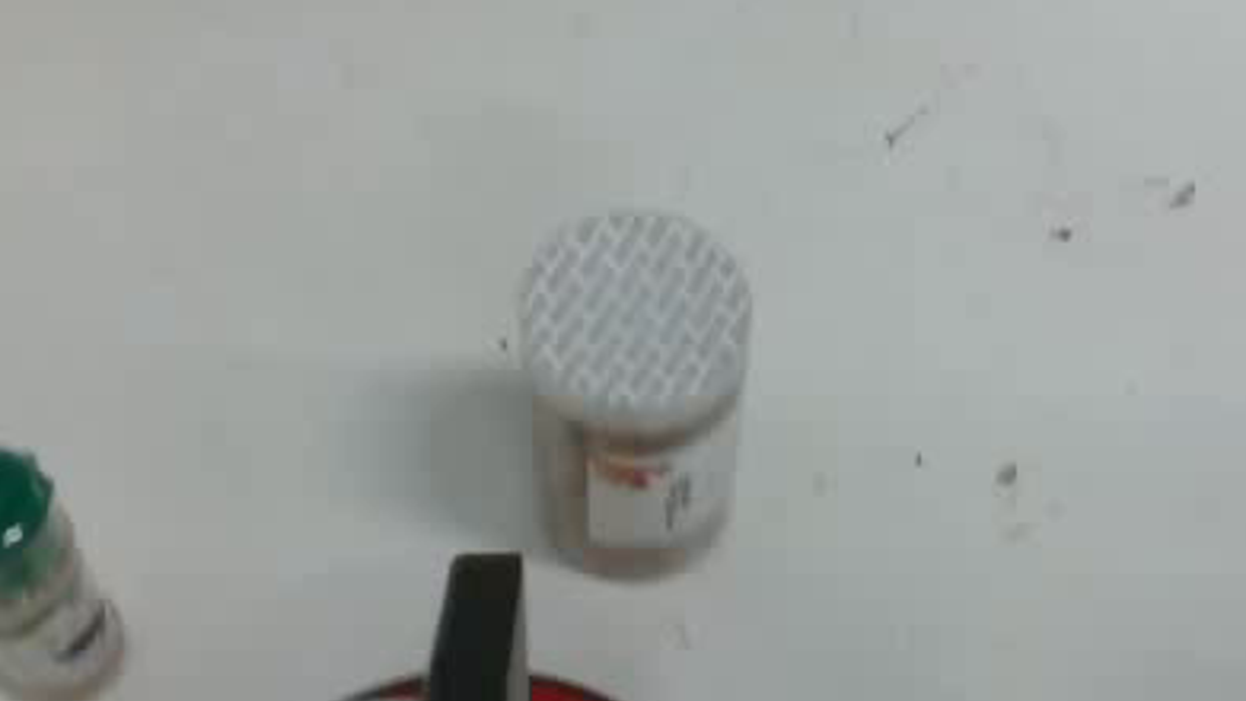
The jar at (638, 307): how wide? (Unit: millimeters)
57
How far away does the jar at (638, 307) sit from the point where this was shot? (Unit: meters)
0.525
